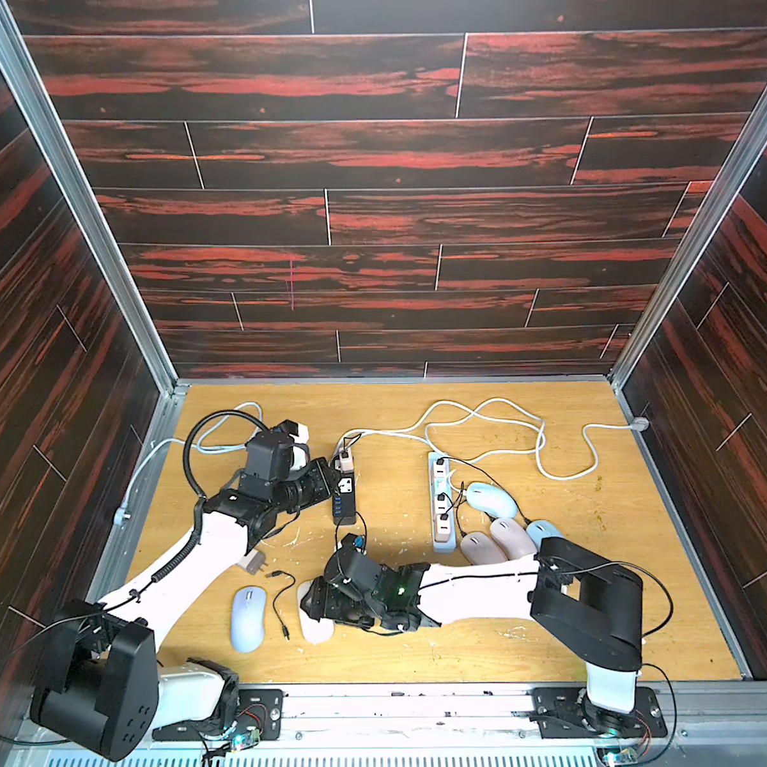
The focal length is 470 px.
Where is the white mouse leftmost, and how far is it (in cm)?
(248, 603), 83.8 cm
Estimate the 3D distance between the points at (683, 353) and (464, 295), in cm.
48.5
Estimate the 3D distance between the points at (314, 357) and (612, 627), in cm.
89.8
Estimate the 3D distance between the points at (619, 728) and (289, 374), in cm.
98.4
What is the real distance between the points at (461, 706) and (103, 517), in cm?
78.8
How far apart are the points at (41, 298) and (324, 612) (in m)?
0.704
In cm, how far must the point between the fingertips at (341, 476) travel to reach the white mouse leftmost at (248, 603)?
27.9
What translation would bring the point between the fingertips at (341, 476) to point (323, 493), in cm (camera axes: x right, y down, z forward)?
-2.2, 1.6, -10.5
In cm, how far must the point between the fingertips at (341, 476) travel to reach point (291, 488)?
15.2
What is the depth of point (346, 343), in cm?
116.8
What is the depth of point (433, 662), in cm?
80.6
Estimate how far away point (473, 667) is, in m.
0.804
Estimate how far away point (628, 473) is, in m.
1.043
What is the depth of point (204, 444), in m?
1.089
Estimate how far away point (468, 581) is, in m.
0.568
